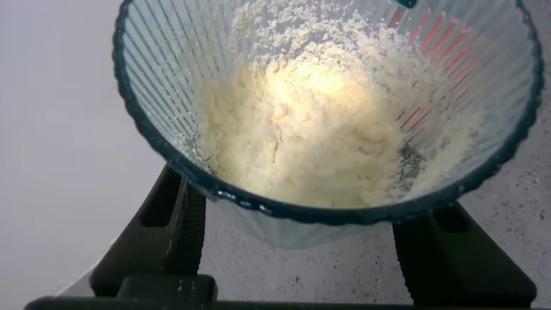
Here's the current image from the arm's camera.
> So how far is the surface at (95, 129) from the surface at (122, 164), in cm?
It's about 8.1 cm.
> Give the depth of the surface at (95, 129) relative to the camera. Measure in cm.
I'd say 42.1 cm.
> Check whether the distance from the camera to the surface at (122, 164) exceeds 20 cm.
yes
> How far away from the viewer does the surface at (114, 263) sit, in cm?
Around 7.1 cm.
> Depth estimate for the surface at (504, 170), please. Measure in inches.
Looks like 10.1 in.
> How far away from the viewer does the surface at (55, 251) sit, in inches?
Close to 23.9 in.
